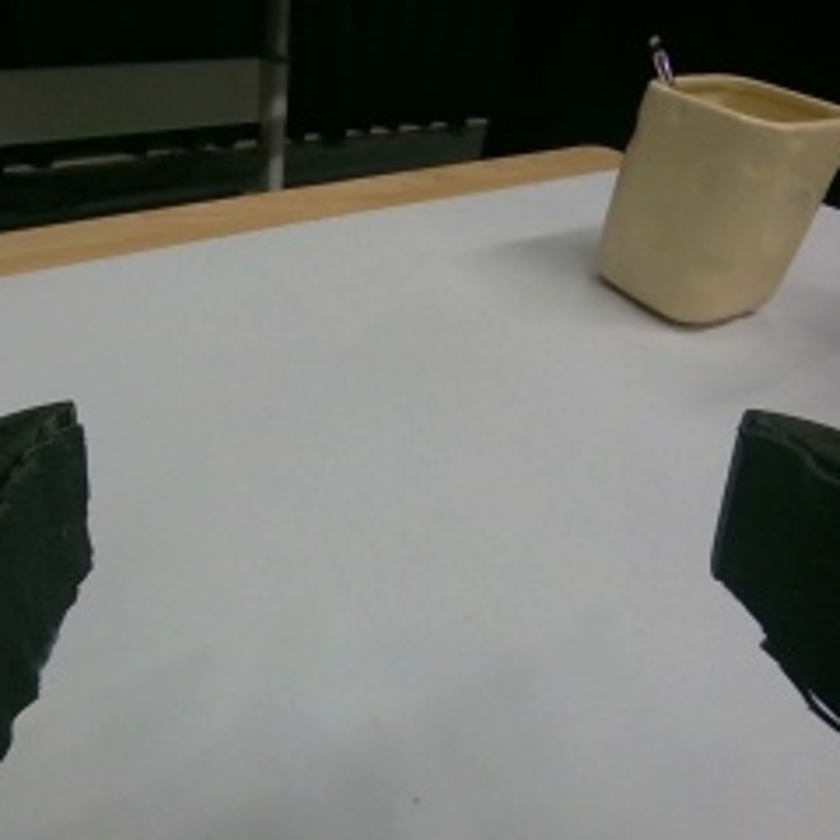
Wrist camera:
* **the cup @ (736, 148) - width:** 10.0 centimetres
